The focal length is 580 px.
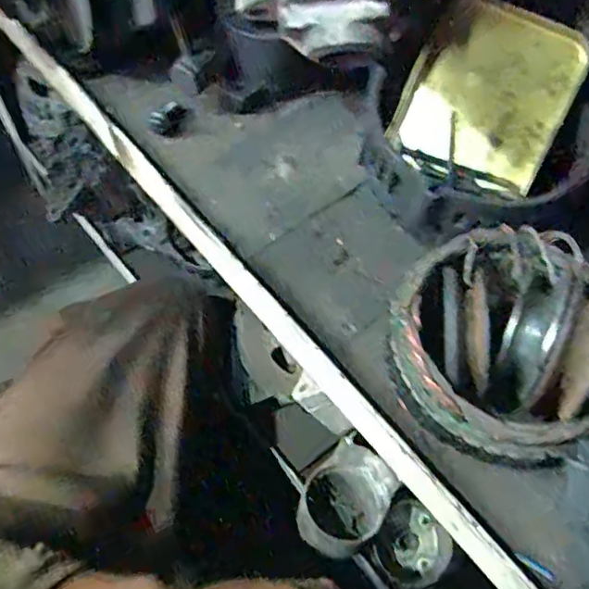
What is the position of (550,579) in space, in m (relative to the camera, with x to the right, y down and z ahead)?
(0.136, 0.152, 0.305)

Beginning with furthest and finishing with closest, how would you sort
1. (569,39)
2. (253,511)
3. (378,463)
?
(253,511)
(378,463)
(569,39)

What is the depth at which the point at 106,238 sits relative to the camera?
2.467ft

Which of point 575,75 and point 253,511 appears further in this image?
point 253,511

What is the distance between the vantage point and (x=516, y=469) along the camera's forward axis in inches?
13.06

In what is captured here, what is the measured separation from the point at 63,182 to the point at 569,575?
26.08 inches

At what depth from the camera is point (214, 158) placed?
45.0cm

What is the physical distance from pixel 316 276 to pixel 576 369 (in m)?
0.18

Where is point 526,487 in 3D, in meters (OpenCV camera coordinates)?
(0.131, 0.109, 0.326)

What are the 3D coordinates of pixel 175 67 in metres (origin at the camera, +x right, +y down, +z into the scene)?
(-0.090, -0.172, 0.447)

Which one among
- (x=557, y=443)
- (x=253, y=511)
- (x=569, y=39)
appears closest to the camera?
(x=557, y=443)

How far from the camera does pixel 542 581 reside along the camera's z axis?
30.7 cm

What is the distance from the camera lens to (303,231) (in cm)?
41.8

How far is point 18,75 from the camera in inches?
29.72

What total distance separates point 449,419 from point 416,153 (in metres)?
0.19

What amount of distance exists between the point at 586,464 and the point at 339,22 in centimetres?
28.7

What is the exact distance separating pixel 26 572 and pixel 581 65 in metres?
0.44

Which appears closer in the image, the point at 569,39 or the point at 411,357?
the point at 411,357

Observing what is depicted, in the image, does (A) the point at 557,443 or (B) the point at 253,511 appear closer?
(A) the point at 557,443

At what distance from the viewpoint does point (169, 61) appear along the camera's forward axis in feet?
1.46

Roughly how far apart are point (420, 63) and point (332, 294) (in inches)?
6.33

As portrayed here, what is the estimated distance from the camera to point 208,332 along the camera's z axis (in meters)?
0.67

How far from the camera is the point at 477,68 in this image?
38.7 centimetres
